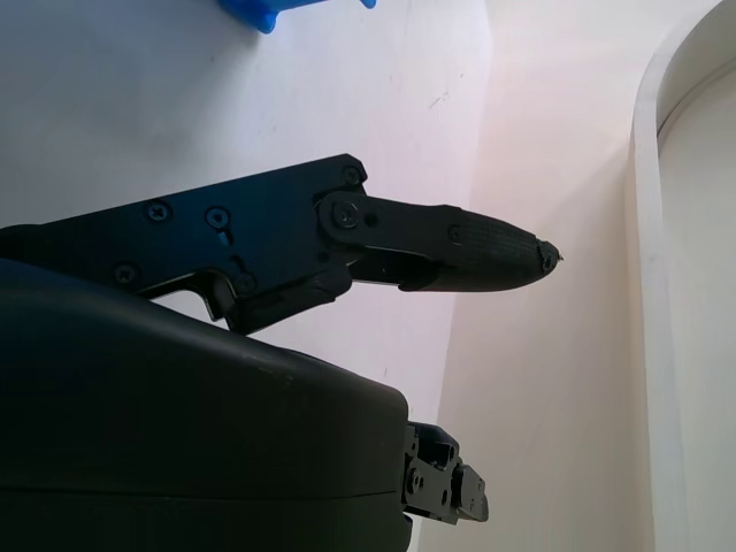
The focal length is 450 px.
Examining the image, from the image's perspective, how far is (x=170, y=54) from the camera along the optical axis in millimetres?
190

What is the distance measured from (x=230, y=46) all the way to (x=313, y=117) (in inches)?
2.61

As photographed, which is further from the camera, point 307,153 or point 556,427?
point 556,427

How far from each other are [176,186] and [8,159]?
58 millimetres

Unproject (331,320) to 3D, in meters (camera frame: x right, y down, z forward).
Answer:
(-0.029, 0.027, 0.289)

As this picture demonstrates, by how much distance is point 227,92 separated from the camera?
216 mm

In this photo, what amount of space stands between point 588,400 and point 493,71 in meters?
0.41

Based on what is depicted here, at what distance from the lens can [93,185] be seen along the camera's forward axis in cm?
16.2

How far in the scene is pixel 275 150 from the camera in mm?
243

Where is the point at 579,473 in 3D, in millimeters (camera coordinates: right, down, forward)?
(176, 171, 391)

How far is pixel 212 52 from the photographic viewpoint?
0.21 meters

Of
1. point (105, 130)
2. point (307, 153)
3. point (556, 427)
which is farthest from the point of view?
point (556, 427)

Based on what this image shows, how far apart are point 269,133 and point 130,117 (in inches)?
3.03

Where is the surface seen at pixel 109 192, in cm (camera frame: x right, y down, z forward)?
(-9.9, -3.1, 16.6)

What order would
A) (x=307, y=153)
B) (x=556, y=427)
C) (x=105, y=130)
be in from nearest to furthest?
(x=105, y=130)
(x=307, y=153)
(x=556, y=427)

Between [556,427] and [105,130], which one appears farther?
[556,427]

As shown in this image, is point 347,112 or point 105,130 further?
point 347,112

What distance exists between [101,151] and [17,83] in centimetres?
3.0

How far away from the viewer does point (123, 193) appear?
0.559ft

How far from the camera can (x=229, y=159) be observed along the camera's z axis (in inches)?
8.48

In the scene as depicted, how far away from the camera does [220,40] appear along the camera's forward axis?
21.1 centimetres

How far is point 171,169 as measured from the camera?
189 millimetres

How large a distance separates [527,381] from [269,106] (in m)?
0.34
